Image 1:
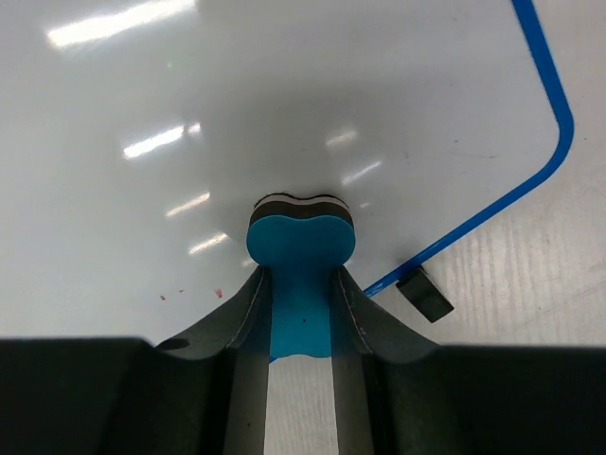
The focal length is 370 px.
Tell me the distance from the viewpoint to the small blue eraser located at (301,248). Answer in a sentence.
The camera is separated from the small blue eraser located at (301,248) by 13.6 centimeters.
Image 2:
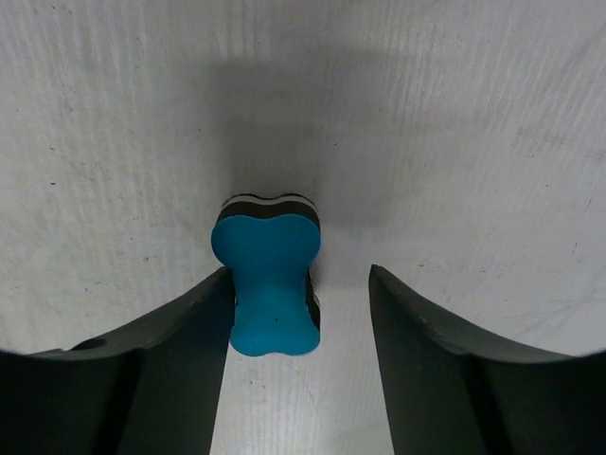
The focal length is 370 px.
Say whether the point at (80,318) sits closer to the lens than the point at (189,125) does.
no
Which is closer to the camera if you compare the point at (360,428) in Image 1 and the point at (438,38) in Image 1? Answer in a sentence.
Between the point at (360,428) in Image 1 and the point at (438,38) in Image 1, the one more in the foreground is the point at (360,428) in Image 1.
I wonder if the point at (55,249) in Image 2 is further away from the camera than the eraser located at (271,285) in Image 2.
yes
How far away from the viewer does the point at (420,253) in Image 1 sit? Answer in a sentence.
Measured from the camera, the point at (420,253) in Image 1 is 17.2 centimeters away.
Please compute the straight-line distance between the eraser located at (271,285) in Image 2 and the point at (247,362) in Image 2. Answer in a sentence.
The direct distance between the eraser located at (271,285) in Image 2 and the point at (247,362) in Image 2 works out to 9.5 centimeters.
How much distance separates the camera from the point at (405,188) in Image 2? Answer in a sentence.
In camera coordinates, the point at (405,188) in Image 2 has a depth of 16.0 centimeters.
